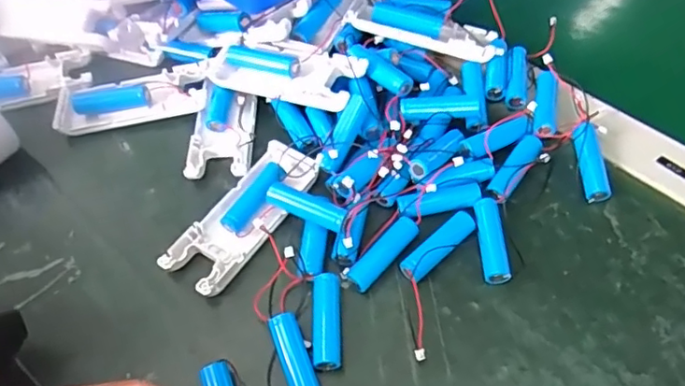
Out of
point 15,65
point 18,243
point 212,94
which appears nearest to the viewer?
point 18,243

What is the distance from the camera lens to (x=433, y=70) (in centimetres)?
39.4

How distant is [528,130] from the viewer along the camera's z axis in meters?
0.358

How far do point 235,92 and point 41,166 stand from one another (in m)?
0.135

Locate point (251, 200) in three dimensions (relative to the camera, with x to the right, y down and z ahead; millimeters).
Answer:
(-54, 4, 342)

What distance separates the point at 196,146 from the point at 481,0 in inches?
9.23

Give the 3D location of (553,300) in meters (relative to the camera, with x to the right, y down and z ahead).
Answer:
(0.116, 0.059, 0.305)

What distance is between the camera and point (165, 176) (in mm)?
373

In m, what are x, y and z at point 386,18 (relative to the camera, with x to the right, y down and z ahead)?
(0.031, -0.123, 0.403)

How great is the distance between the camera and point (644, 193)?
339mm

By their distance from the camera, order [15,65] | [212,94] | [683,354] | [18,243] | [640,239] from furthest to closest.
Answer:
[15,65], [212,94], [18,243], [640,239], [683,354]

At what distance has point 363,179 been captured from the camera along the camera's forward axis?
0.337 metres

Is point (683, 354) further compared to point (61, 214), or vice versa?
point (61, 214)

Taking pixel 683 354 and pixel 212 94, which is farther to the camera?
pixel 212 94

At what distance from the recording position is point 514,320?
0.300 metres

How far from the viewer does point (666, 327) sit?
291mm

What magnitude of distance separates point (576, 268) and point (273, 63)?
0.228 meters

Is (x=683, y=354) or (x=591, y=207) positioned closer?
(x=683, y=354)

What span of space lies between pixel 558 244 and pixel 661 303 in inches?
2.44

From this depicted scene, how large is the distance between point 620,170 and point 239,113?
25.3 centimetres

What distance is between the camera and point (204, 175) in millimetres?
375

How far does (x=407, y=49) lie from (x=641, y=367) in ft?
0.807

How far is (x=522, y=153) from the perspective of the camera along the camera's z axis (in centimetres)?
35.2
